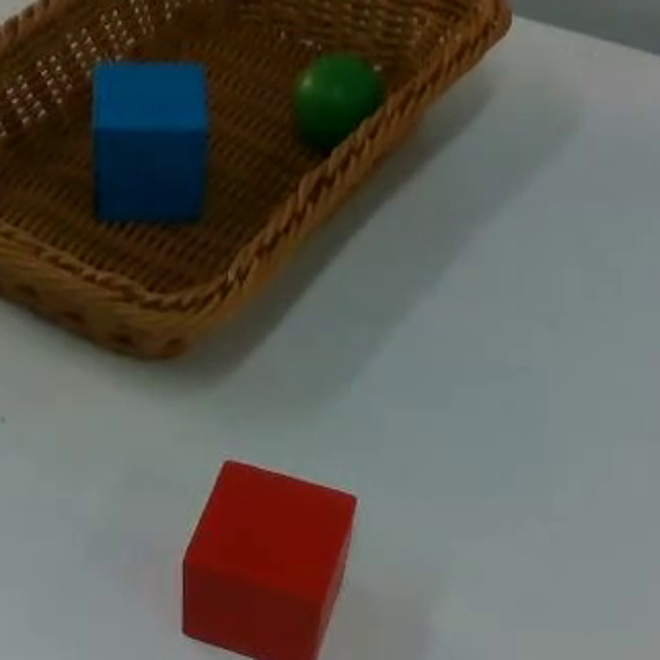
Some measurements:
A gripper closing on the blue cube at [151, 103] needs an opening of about 1.9 in.
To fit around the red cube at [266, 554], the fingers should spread 2.0 in.
